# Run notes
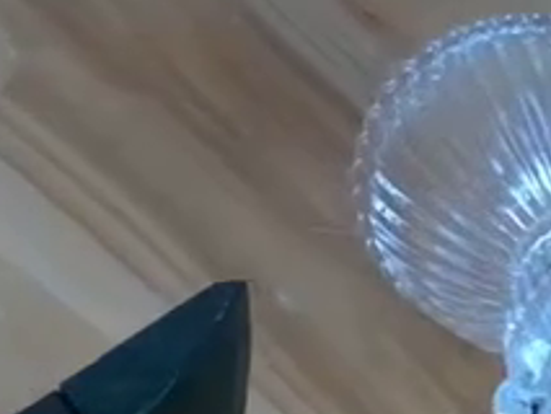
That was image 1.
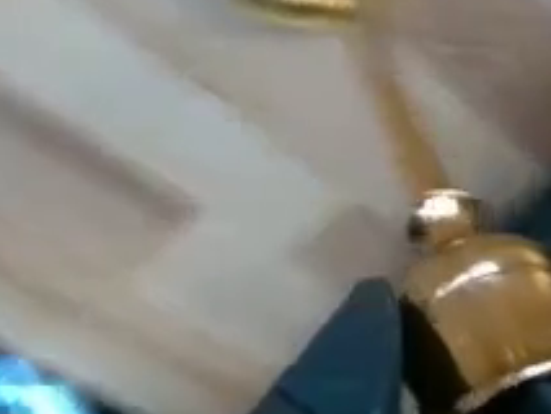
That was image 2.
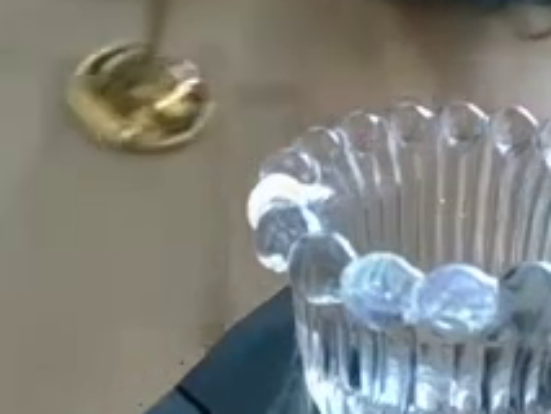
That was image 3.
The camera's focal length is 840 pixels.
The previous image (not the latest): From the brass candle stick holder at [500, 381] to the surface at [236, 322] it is 0.240 m.
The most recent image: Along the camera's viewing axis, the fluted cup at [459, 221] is 0.100 m out.
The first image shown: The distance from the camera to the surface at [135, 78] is 0.173 m.
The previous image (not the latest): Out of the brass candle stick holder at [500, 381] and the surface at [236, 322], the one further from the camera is the surface at [236, 322].
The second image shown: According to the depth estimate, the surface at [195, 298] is 0.309 m from the camera.
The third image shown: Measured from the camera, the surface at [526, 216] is 0.096 m away.
